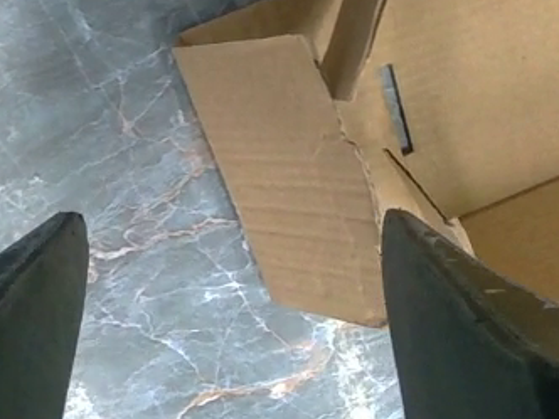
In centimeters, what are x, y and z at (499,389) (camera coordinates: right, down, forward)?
(2.5, 2.0, 8.5)

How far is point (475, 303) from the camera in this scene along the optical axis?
0.319 feet

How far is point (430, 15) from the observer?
0.678ft

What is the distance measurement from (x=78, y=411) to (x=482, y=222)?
14.3cm

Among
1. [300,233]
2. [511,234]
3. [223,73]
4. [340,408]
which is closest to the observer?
[223,73]

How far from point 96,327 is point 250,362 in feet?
0.17

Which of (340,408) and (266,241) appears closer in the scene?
(266,241)

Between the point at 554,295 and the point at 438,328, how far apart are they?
11.0cm

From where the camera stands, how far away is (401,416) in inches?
10.85

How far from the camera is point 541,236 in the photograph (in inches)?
8.77

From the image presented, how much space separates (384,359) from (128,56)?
13.9cm

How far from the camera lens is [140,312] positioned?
0.755 feet

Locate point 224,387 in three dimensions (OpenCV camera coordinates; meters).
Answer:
(-0.019, 0.060, 0.251)

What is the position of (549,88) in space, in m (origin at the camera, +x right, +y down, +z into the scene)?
(0.083, -0.038, 0.226)

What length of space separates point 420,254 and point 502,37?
0.12 m

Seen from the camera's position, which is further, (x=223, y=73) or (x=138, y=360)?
(x=138, y=360)

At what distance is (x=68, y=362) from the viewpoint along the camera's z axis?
132mm

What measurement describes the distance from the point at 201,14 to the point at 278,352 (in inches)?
4.62

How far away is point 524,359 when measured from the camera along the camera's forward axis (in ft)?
0.26

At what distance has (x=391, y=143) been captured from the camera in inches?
8.65

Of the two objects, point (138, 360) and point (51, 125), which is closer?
point (51, 125)

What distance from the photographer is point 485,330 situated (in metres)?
0.09

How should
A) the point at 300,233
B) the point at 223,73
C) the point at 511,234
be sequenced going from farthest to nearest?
the point at 511,234 → the point at 300,233 → the point at 223,73
